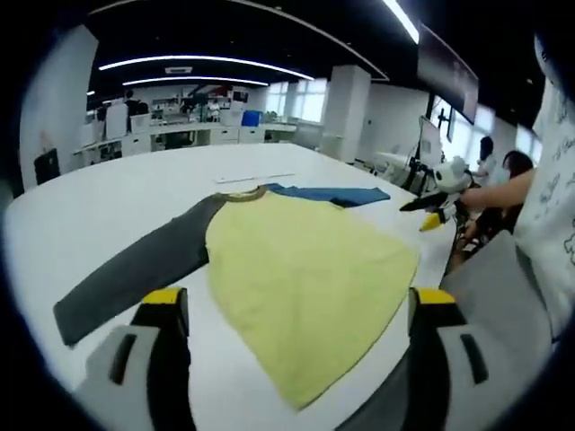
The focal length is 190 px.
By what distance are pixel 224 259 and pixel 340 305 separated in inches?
7.16

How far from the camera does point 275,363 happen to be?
14.8 cm

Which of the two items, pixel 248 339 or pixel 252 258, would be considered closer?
pixel 248 339

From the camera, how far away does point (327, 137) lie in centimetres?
366.0

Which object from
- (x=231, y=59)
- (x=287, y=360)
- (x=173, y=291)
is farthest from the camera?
(x=231, y=59)

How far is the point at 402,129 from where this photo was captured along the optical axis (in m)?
4.01

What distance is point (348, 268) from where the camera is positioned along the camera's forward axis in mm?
296

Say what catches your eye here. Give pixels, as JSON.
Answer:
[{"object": "white table", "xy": [107, 206]}, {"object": "grey sleeve", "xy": [135, 269]}, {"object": "blue sleeve", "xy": [332, 193]}]

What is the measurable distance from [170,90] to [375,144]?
22.116 feet

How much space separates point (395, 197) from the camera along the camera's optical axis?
0.67m

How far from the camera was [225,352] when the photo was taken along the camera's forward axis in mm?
148

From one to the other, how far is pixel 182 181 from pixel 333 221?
1.484 ft

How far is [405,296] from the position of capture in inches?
9.65

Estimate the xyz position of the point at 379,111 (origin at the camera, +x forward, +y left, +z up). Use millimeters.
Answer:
(4355, -2296, 2757)

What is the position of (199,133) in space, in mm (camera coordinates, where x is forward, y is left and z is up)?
(2471, 1502, 1207)

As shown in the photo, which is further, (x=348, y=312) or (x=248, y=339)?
(x=348, y=312)

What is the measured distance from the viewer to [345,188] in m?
0.64

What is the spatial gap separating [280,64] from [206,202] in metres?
5.88
